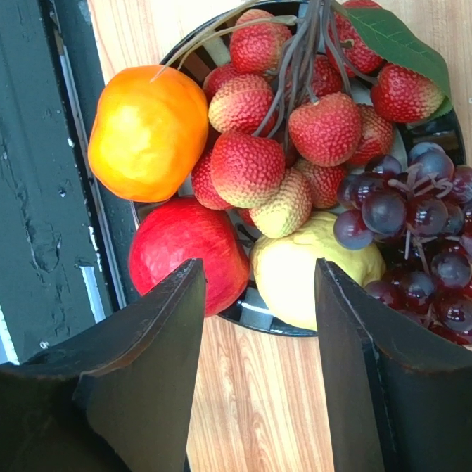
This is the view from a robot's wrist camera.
Scanning the photo from the right edge inward, does the red apple show up earlier than the yellow lemon-like fruit @ <282, 256>?
no

From which side of the photo should a sideways-moving cover start so that the red apple stays visible longer than the yellow lemon-like fruit @ <282, 256>, left or right?
right

